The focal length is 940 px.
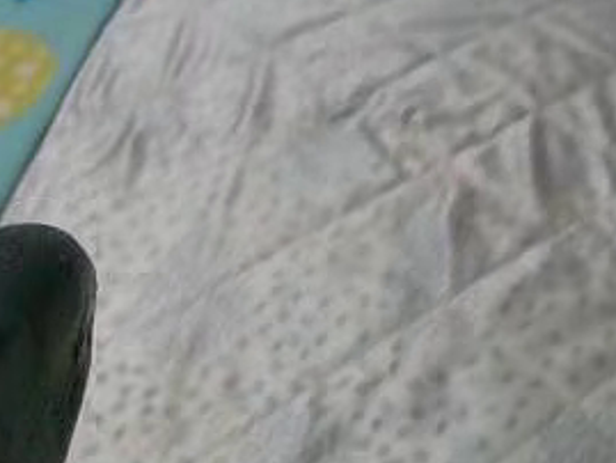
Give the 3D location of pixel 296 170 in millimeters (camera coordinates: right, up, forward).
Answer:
(-9, 44, 671)

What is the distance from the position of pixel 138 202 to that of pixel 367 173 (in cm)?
16.3

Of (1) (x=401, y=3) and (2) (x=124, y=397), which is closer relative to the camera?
(2) (x=124, y=397)

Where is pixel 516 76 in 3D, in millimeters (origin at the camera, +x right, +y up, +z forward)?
(169, 126, 759)

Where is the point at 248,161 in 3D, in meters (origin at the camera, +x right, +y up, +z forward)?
(-0.044, 0.051, 0.680)

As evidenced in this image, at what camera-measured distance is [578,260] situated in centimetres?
60.6

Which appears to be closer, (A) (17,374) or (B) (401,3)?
(A) (17,374)

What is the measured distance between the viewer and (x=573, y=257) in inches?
23.94

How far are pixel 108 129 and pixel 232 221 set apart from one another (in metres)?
0.141

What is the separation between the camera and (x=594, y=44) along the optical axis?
79.4cm

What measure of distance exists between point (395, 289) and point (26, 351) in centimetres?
51.4

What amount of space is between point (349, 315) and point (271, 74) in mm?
266

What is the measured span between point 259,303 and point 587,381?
0.656 ft

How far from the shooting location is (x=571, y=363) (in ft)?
1.784

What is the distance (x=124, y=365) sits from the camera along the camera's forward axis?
54.5cm

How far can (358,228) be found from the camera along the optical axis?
0.629 meters

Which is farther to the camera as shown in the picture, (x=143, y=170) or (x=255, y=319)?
(x=143, y=170)

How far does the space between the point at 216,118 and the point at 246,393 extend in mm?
260

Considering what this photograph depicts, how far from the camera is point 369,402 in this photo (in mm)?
524

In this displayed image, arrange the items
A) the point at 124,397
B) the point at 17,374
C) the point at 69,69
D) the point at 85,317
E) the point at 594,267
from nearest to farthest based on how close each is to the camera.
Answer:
the point at 17,374
the point at 85,317
the point at 124,397
the point at 594,267
the point at 69,69

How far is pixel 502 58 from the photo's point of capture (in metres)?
0.778

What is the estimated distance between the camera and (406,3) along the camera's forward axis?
840 mm

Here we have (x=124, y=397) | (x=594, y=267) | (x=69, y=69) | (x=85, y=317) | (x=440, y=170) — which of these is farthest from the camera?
(x=69, y=69)
